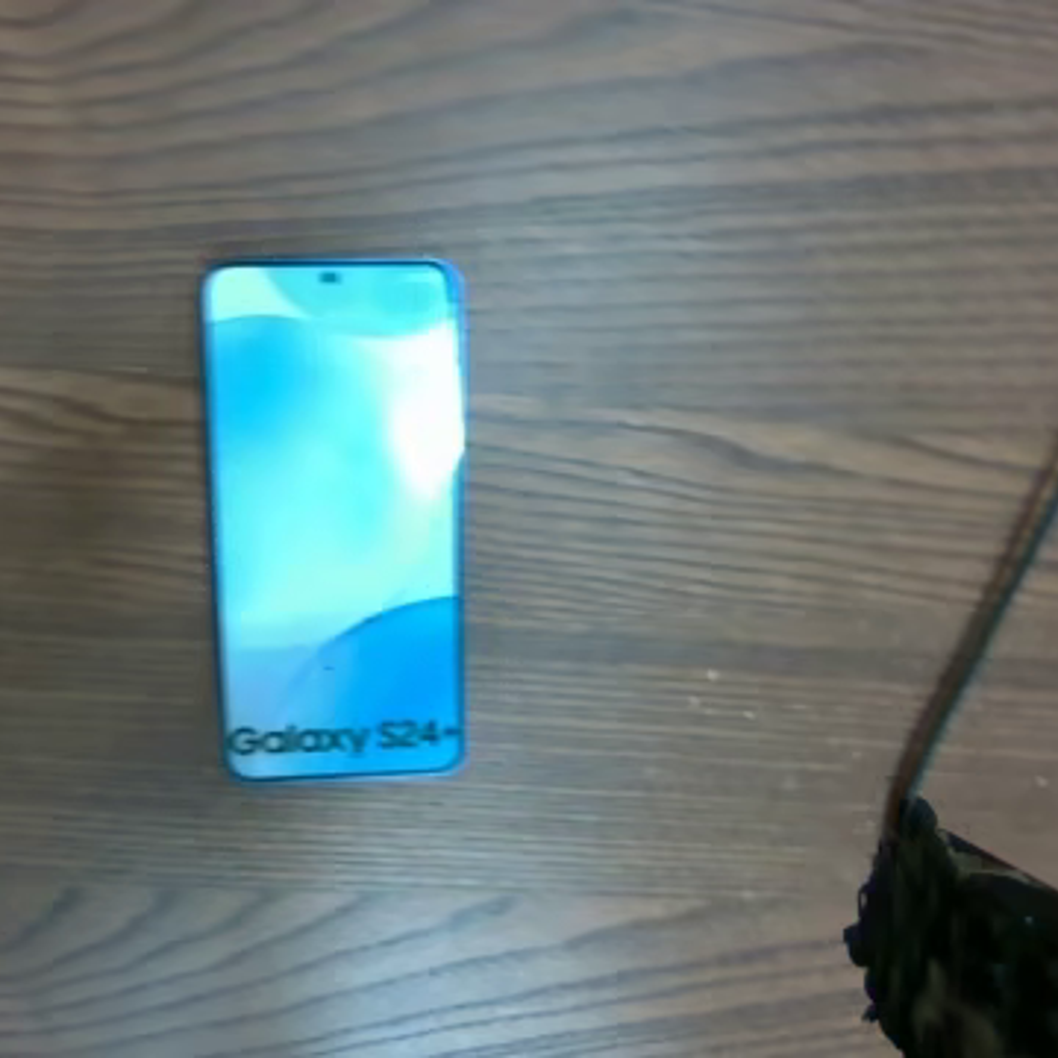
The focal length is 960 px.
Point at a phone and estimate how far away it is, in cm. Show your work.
Pixel: (333, 333)
Endpoints: (332, 264), (341, 778)
Size in pixels = √((341 - 332)² + (778 - 264)²) = 514 px
Physical size ≈ 15.6 cm
Distance from the camera = focal length × physical size / size in pixels = 960 × 15.6 / 514 = 29.1 cm
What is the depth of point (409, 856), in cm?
31.4
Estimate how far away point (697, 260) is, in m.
0.297
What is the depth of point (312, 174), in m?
0.282
